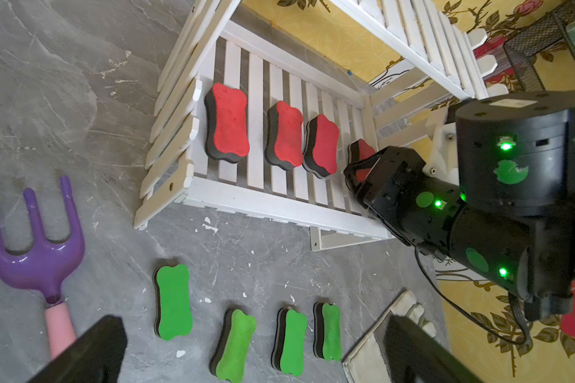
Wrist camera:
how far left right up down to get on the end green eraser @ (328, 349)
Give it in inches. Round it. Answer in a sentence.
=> In the wrist camera view, aligning the jaws with the end green eraser @ (328, 349) takes a move of 4 inches right and 12 inches down.
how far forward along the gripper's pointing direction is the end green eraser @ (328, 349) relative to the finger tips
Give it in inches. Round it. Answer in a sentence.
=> The approach-axis offset between the TCP and the end green eraser @ (328, 349) is 8 inches.
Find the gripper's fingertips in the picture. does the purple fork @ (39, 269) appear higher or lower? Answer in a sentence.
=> In the picture, the purple fork @ (39, 269) appears higher than the gripper's fingertips.
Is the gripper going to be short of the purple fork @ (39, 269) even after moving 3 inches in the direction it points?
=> Yes.
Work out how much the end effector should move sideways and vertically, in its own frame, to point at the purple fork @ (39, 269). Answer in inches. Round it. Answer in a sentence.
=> To center the purple fork @ (39, 269) on the tool axis, the gripper moves 8 inches left and 4 inches down.
